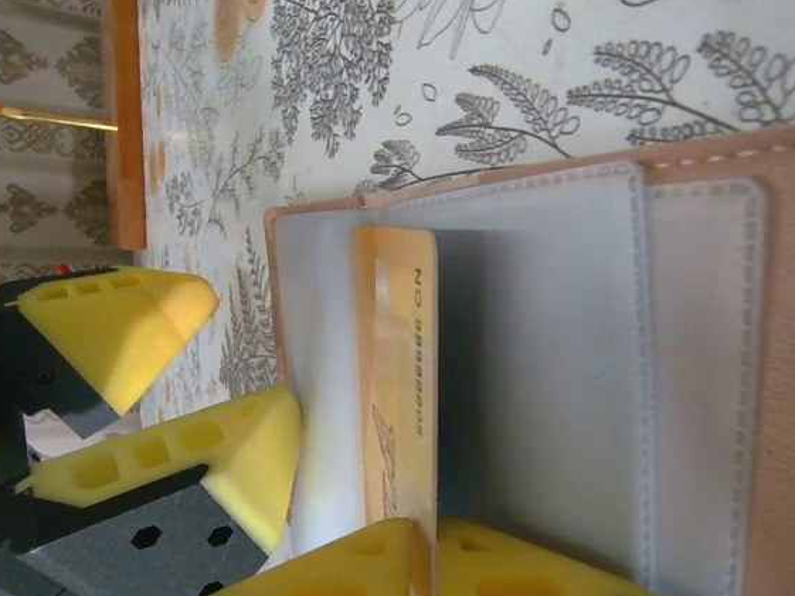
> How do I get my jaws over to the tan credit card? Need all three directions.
left 0 cm, up 4 cm, forward 2 cm
